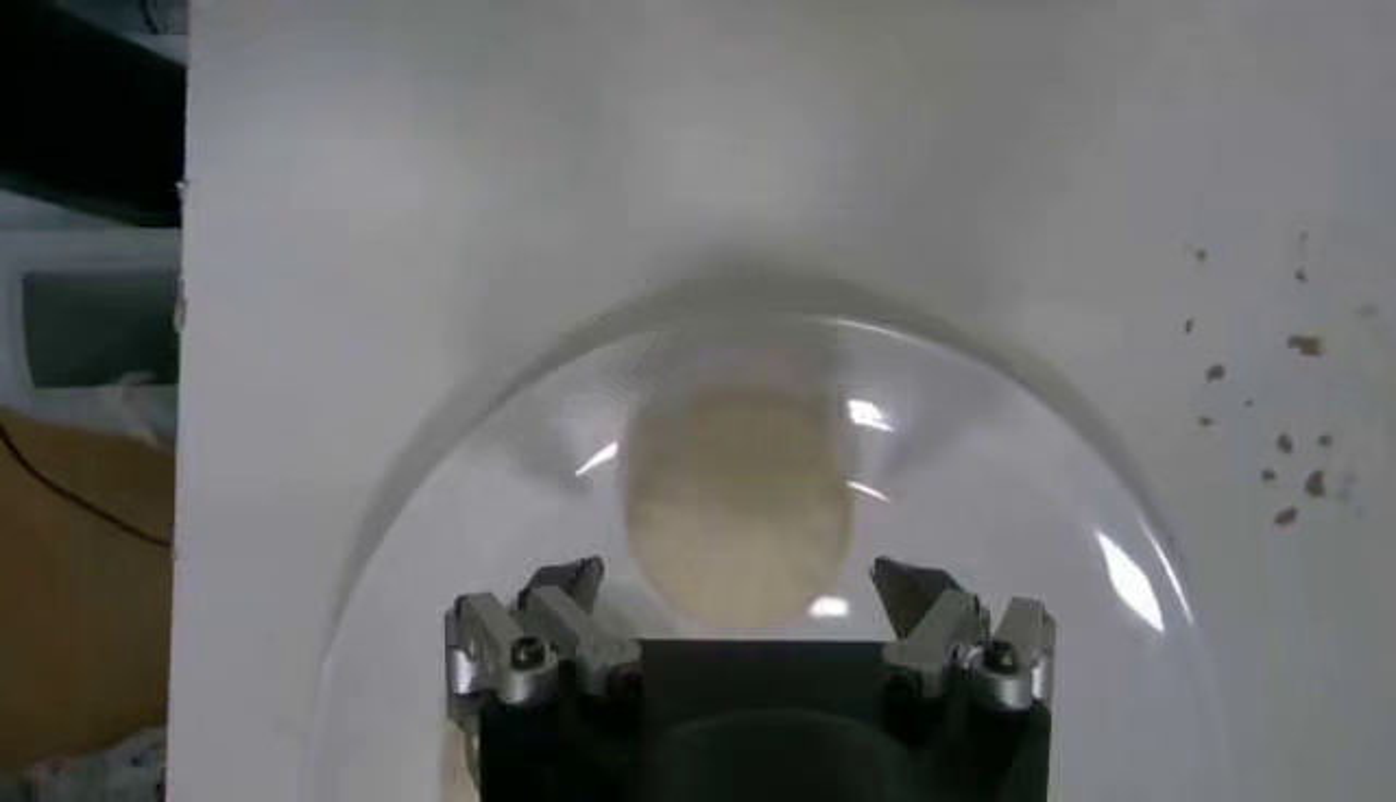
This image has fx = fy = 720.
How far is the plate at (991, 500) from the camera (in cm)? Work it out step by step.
Physical size ≈ 28.9 cm
Edges: (371, 558), (1173, 556)
Apparent size = √((1173 − 371)² + (558 − 556)²) = 802 px
Distance = focal length × physical size / apparent size = 720 × 28.9 / 802 = 25.9 cm
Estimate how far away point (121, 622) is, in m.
0.866
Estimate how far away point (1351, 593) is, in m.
0.264
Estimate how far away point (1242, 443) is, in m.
0.266
